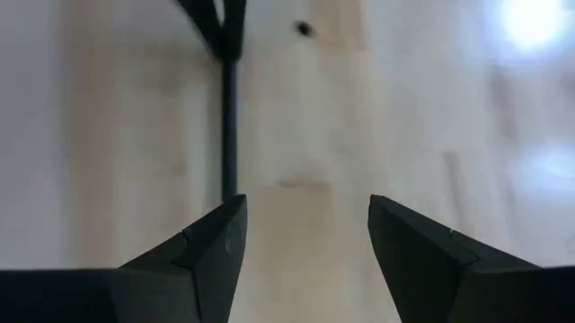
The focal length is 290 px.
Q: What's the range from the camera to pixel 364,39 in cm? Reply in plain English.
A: The camera sees pixel 364,39 at a depth of 21.6 centimeters.
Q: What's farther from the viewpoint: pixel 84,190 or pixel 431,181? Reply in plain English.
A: Measured from the camera, the farther of pixel 84,190 and pixel 431,181 is pixel 431,181.
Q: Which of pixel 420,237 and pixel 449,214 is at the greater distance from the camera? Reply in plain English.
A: Measured from the camera, the farther of pixel 420,237 and pixel 449,214 is pixel 449,214.
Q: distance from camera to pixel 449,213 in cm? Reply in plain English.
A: Pixel 449,213 is at a depth of 20.2 centimeters.
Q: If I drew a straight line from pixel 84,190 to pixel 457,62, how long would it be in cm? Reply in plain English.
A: The straight-line distance between pixel 84,190 and pixel 457,62 is 27.5 centimeters.
